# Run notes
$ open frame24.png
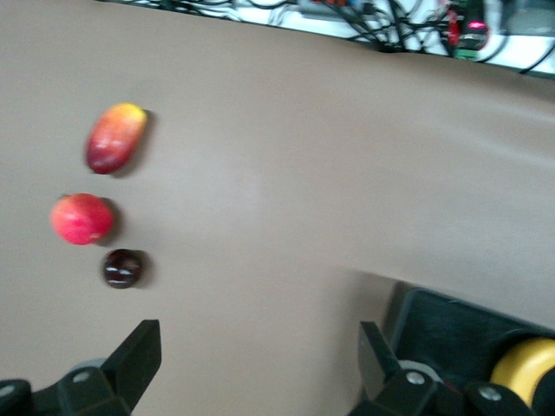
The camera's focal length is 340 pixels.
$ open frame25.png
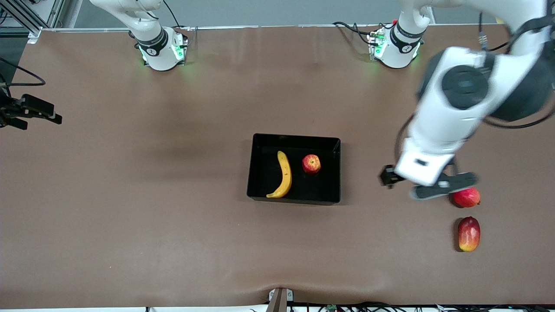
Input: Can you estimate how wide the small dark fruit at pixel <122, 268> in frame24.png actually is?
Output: around 5.7 centimeters
